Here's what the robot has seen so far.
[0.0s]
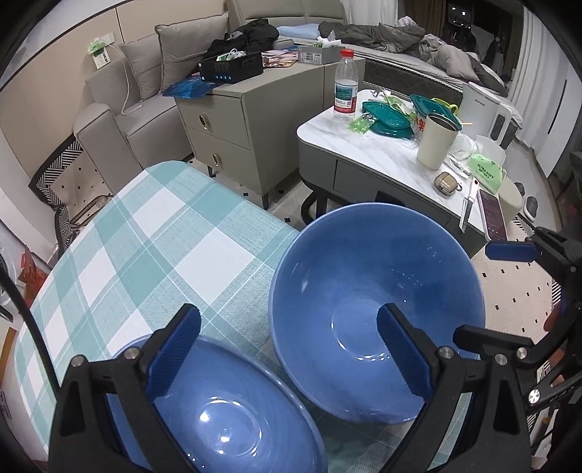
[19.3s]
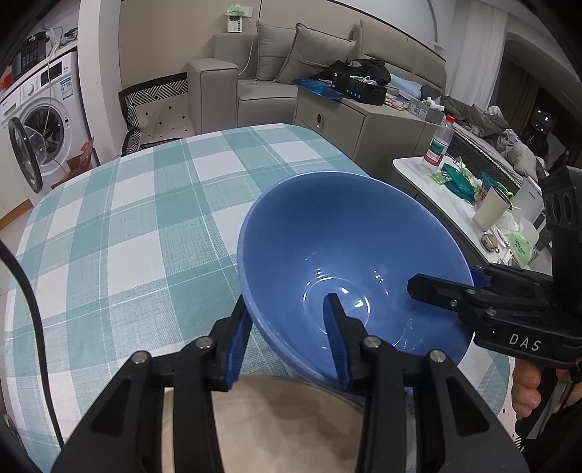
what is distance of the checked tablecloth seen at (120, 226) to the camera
233 mm

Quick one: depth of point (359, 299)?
183 mm

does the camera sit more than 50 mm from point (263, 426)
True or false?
true

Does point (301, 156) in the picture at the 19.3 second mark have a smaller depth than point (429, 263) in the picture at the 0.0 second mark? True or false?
false

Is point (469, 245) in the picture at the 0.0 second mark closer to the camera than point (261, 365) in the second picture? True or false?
false

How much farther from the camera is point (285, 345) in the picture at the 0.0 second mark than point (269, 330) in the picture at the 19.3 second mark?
39 mm

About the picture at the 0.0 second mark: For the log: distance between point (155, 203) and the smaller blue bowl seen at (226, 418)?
311 mm

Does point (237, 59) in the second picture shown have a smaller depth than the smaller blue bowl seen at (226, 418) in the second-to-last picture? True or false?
false

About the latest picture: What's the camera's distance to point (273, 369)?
165 mm

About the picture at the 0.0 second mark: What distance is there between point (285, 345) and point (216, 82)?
675 mm

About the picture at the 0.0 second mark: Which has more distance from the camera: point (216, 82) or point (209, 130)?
point (209, 130)

